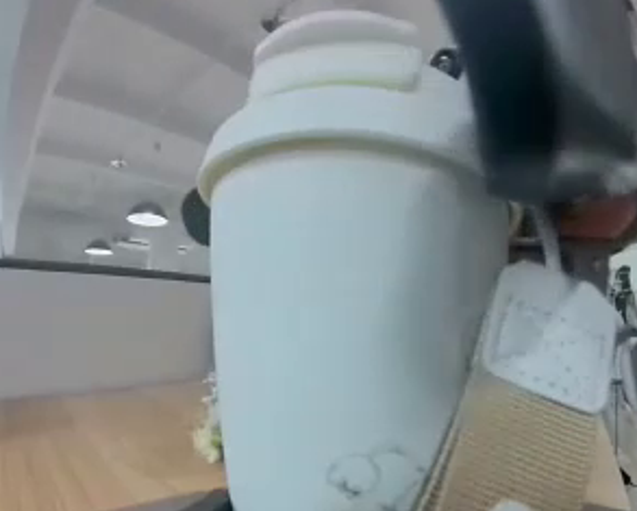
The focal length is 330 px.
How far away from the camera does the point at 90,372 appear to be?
0.578 metres

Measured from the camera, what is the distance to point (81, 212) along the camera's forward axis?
6.243 meters

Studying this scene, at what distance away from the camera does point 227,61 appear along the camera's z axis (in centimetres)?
364.8

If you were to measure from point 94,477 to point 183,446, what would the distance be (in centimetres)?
10.6

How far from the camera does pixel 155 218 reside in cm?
413.9

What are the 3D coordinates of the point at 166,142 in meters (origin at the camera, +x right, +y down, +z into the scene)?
(-2.304, -1.772, 4.953)

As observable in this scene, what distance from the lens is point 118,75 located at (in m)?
3.637

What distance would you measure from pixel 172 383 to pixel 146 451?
0.420 m

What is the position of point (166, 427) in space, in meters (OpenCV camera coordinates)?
(-0.209, 0.216, 0.381)

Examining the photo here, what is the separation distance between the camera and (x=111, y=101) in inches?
155.76

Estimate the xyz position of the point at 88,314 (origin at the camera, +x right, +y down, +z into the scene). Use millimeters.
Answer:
(-471, 97, 606)

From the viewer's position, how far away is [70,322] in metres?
0.575

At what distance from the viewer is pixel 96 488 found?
0.209 meters

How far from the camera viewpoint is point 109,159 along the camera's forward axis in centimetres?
506.8
